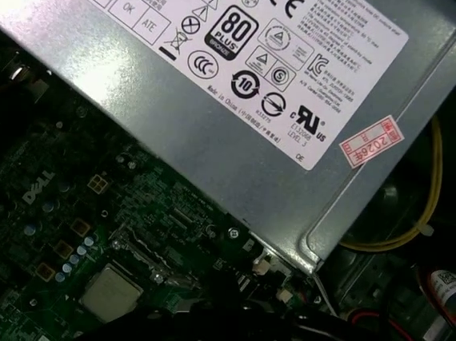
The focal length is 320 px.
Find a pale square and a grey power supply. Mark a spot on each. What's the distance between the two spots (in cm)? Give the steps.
Pale square: at (111, 292), depth ≈ 20.8 cm
Grey power supply: at (223, 77), depth ≈ 7.7 cm
Difference in the image plane ≈ 12.8 cm
Depth difference = 20.8 − 7.7 = 13.1 cm
Distance = √(difference in the image plane² + depth difference²) = √(12.8² + 13.1²) = 18.3 cm
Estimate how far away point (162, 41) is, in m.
0.08
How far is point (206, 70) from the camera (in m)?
0.08
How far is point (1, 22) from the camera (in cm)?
7.6
